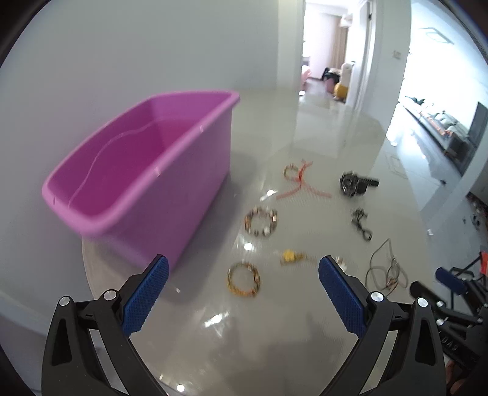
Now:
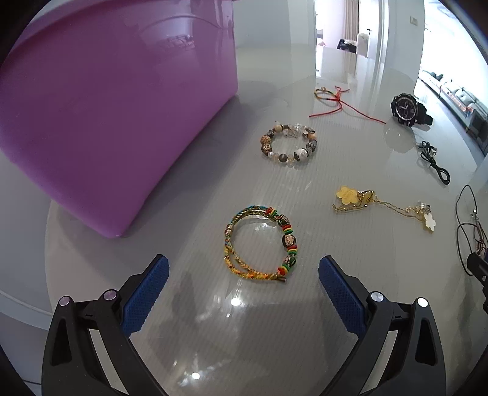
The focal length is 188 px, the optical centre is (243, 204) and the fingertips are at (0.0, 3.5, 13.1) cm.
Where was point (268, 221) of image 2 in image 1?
[247, 269]
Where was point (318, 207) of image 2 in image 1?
[273, 262]
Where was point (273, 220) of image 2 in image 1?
[250, 269]
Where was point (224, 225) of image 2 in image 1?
[226, 270]
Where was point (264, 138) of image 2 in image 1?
[246, 219]
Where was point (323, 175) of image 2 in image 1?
[278, 243]
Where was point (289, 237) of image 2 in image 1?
[257, 277]
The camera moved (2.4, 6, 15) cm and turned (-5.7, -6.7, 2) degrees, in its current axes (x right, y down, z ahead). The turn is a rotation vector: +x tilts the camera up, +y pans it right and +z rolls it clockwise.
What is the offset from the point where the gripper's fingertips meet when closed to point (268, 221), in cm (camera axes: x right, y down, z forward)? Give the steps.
Match in image 1: (247, 269)
Lens distortion: too large to triangulate
Estimated depth ~ 14.0 cm
Right of the camera = (x - centre x) * depth / focal length = (268 - 243) * 14.0 / 188 = 1.9 cm
Down from the camera = (y - centre y) * depth / focal length = (221 - 204) * 14.0 / 188 = 1.3 cm
From the fingertips = (right, down, depth) - fingertips = (1.9, 1.3, 14.0) - (0.0, 3.5, 13.1) = (1.9, -2.2, 0.9) cm
Would the fingertips close on that exact spot? no
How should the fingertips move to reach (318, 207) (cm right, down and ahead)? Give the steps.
Match in image 1: (273, 262)
Lens distortion: too large to triangulate
Estimated depth ~ 14.1 cm
Right of the camera ~ 5.9 cm
Down from the camera ~ 0.3 cm
From the fingertips = (right, down, depth) - fingertips = (5.9, 0.3, 14.1) - (0.0, 3.5, 13.1) = (5.9, -3.2, 1.0) cm
Would the fingertips close on that exact spot? no
